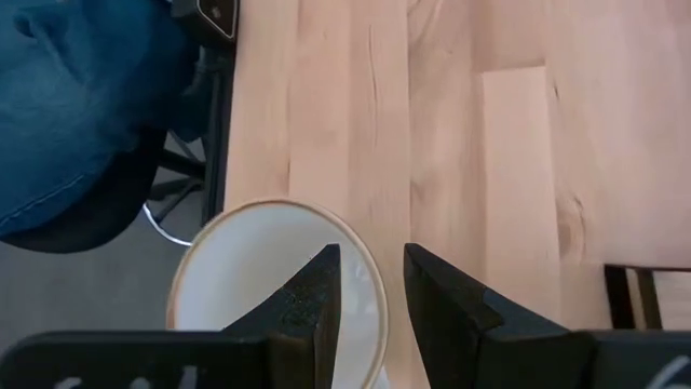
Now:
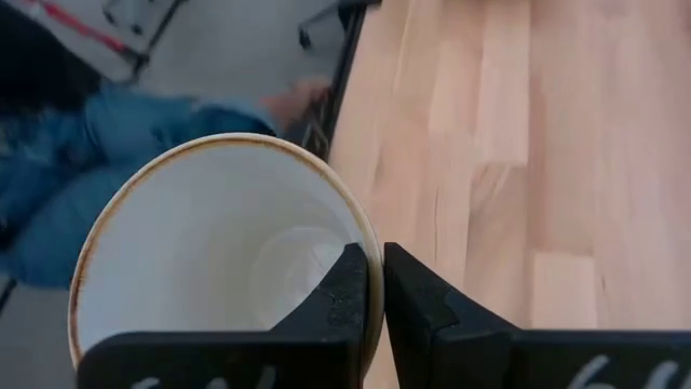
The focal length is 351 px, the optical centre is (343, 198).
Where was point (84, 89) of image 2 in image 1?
out of view
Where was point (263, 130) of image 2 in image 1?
[164, 6]
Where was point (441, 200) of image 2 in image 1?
[375, 36]
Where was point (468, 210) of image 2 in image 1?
[406, 41]
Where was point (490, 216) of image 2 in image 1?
[431, 43]
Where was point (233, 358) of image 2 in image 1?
on the gripper
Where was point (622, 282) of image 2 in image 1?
[575, 85]
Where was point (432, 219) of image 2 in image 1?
[367, 60]
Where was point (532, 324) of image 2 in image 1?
[485, 149]
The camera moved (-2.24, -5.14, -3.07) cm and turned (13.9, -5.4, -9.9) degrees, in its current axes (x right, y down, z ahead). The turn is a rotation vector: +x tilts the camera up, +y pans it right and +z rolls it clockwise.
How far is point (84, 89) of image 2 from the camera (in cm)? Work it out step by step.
Match in image 1: out of view, so can't triangulate
Depth by eye ≈ 61.2 cm
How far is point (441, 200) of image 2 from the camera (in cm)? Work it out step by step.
Match in image 1: (375, 36)
Lens distortion: small
Without the rotation = (375, 36) rotated by (-13.9, 5.4, 9.9) degrees = (424, 139)
Shift in y = 139 - 200 = -61 px
Pixels from centre = 139 - 198 = -59 px
Depth = (focal length · move down - pixels from centre · move ahead) / shift = (351 · (-5.14) - (-59) · (-3.07)) / (-61) = (-1804.14 - 181.13) / (-61) = -1985.27 / (-61) = 32.5 cm
